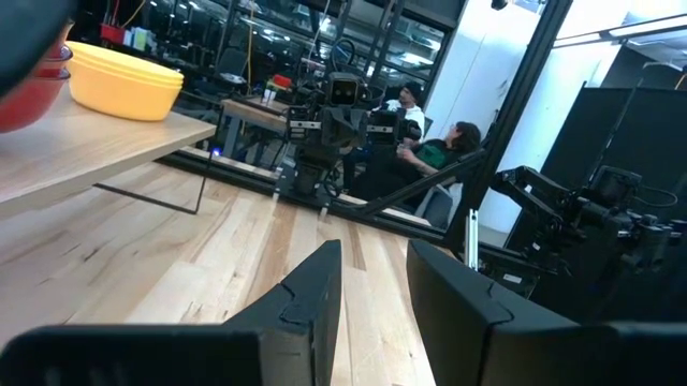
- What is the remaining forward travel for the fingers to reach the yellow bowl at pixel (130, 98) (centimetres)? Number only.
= 28.9
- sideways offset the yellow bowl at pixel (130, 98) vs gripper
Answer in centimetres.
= left 24.4
